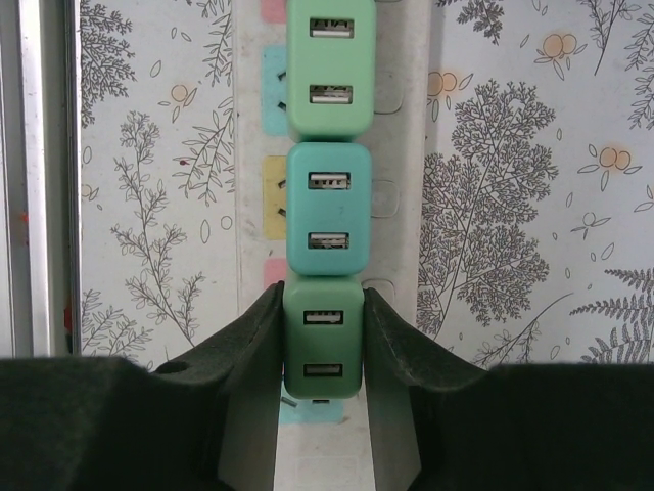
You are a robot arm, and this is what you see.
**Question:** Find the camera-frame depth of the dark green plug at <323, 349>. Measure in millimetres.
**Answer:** 126 mm

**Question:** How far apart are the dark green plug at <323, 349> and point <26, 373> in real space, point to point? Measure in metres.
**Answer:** 0.097 m

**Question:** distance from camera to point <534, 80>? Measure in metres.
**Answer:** 0.191 m

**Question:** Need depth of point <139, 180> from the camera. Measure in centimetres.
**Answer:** 18.8 cm

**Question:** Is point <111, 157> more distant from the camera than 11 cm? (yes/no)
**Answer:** Yes

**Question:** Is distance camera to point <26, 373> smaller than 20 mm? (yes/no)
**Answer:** No

